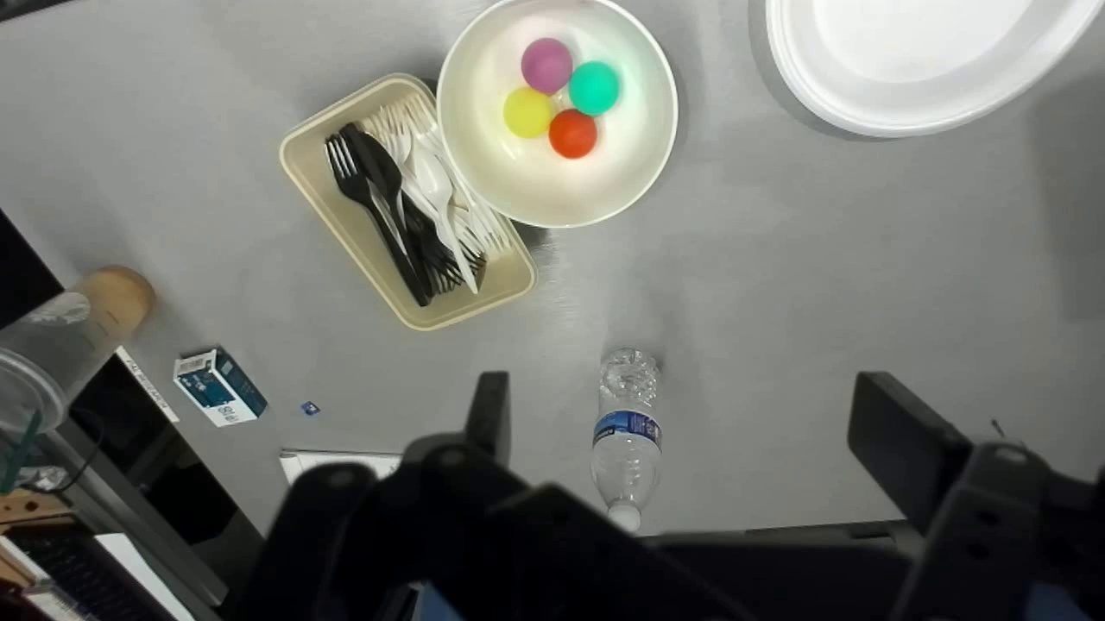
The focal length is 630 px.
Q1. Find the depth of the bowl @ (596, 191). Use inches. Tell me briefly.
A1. In camera coordinates, the bowl @ (596, 191) has a depth of 20.5 inches.

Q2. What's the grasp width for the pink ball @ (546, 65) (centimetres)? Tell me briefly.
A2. The real width of the pink ball @ (546, 65) is roughly 3.9 centimetres.

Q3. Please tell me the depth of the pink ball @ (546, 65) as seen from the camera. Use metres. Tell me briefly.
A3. The depth of the pink ball @ (546, 65) is 0.471 metres.

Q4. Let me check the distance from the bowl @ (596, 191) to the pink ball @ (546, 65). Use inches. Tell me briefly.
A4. From the bowl @ (596, 191) to the pink ball @ (546, 65) it is 4.2 inches.

